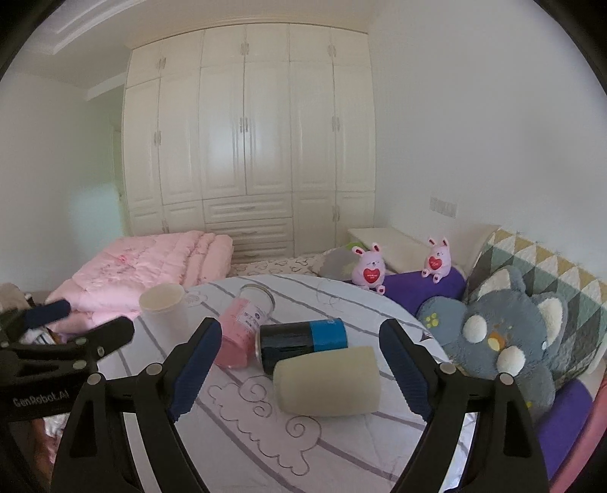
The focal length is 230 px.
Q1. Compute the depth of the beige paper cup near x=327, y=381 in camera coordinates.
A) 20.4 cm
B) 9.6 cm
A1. A

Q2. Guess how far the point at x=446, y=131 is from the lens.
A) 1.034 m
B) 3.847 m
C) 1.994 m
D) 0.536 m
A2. A

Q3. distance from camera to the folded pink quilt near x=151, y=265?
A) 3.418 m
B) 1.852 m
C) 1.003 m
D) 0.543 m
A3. C

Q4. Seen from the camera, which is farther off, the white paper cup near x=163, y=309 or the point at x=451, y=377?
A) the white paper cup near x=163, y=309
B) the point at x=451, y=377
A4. A

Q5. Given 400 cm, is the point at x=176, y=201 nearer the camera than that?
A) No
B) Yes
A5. B

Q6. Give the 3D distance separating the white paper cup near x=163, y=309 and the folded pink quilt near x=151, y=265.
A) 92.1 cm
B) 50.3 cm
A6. A

